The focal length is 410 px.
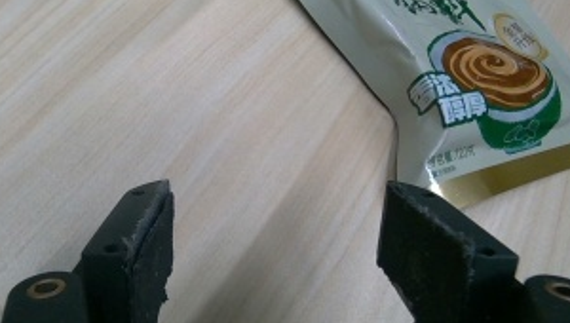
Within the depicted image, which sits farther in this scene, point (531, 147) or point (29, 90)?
point (531, 147)

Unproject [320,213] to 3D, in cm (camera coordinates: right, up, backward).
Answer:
(1.2, -1.9, -14.7)

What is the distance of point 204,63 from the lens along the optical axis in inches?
6.35

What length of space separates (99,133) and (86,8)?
5.6 cm

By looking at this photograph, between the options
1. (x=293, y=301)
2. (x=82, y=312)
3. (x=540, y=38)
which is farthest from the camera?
(x=540, y=38)

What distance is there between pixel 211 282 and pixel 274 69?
88 millimetres

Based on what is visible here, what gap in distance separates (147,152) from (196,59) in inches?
1.75

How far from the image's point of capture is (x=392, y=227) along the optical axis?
0.287ft

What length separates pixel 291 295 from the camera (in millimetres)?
132

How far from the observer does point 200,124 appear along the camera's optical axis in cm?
15.0

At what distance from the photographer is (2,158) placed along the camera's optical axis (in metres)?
0.12

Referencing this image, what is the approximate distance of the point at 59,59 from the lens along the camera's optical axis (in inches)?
5.73

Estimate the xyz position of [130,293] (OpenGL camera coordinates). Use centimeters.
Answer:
(-2.4, -2.1, -6.2)

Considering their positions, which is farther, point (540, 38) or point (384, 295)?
point (540, 38)

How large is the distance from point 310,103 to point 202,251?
0.07 meters

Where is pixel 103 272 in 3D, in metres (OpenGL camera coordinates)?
(-0.028, -0.017, -0.061)

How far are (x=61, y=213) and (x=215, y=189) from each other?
0.165 ft

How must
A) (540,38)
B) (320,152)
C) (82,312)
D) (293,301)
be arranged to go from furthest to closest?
(540,38)
(320,152)
(293,301)
(82,312)

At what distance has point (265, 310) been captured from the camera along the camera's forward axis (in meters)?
0.13

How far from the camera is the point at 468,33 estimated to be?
18.6 centimetres

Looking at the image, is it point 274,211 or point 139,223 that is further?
point 274,211

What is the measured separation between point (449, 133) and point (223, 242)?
0.09 meters

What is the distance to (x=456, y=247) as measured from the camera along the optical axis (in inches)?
2.62
